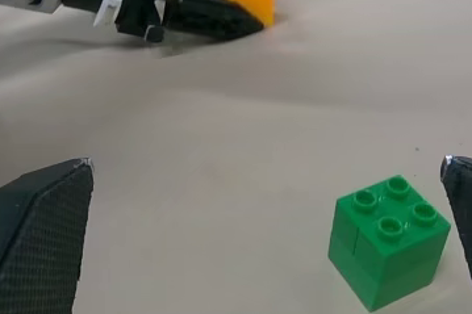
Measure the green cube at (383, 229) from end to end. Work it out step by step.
Real size ~ 4.5 cm
Edge pixels: (363, 189), (413, 289)
Size in pixels = sqrt((413 - 363)**2 + (289 - 189)**2) = 112 px
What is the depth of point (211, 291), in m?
0.21
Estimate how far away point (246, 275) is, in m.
0.22
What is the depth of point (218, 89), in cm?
32.2
